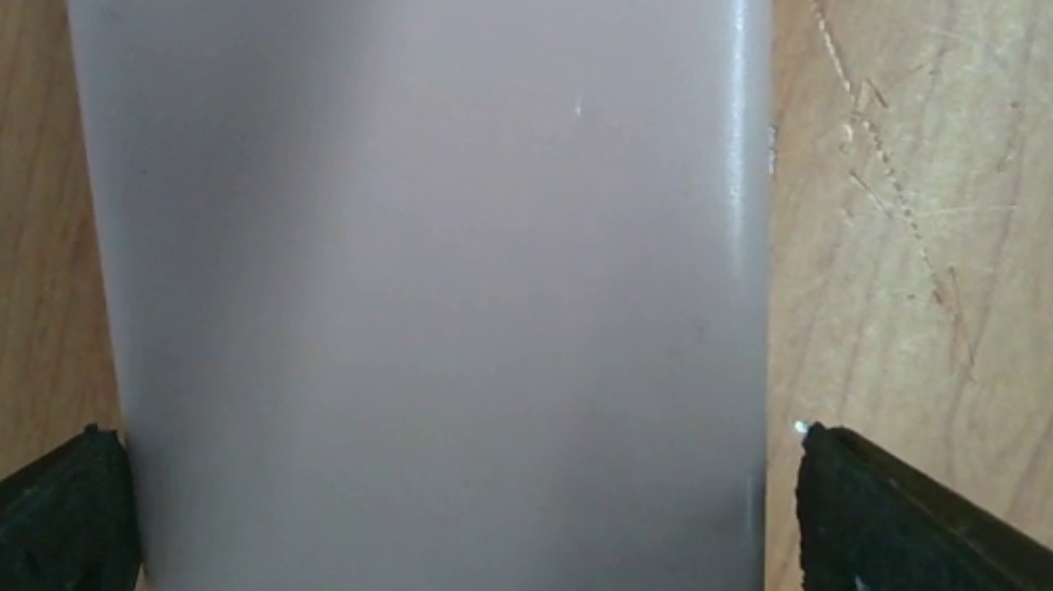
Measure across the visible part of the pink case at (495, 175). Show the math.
Physical size: about 6.7 cm
Endpoints: (92, 175), (765, 175)
Size in pixels = 765 - 92 = 673 px
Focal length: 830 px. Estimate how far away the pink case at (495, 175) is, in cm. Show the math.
Depth = focal length * physical size / size in pixels = 830 * 6.7 / 673 = 8.3 cm
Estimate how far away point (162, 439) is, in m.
0.088
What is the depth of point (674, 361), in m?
0.082
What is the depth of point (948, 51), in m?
0.103
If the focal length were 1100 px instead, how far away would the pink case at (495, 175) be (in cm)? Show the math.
Depth = focal length * physical size / size in pixels = 1100 * 6.7 / 673 = 11.0 cm
